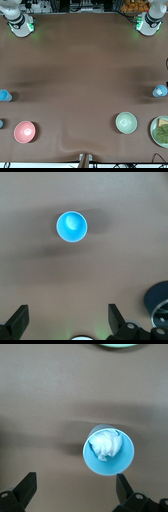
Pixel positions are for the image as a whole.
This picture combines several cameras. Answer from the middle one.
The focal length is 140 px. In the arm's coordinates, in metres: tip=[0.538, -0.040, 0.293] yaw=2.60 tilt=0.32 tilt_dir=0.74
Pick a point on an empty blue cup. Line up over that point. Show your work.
Empty blue cup: pixel (71, 226)
Spot straight below the gripper: (82, 237)
Offset right in the picture ≈ -0.031 m
Offset up in the picture ≈ 0.035 m
Picture right, in the arm's axes = (cos(yaw), sin(yaw)) = (cos(2.60), sin(2.60)) = (-0.857, 0.516)
Picture up, in the arm's axes = (-sin(yaw), cos(yaw)) = (-0.516, -0.857)
Move = offset right × picture right + offset up × picture up = -0.031 × (-0.857, 0.516) + 0.035 × (-0.516, -0.857) = (0.009, -0.046) m
Target = tip + move = (0.538, -0.040) + (0.009, -0.046) = (0.547, -0.086) m
Length of the move = √(0.009² + (-0.046)²) = 0.047 m
Lined up before the move (within 0.02 m)? 0.047 ≥ 0.02, so no
